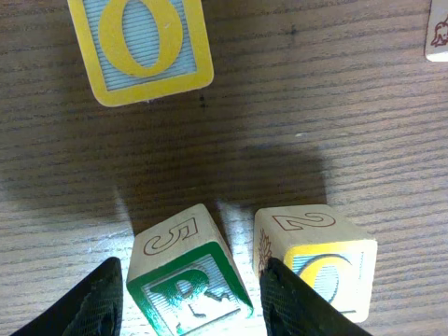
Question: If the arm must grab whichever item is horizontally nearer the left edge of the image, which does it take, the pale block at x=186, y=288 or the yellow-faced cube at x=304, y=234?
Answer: The pale block.

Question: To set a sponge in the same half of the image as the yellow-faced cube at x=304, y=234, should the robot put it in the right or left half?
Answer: Right.

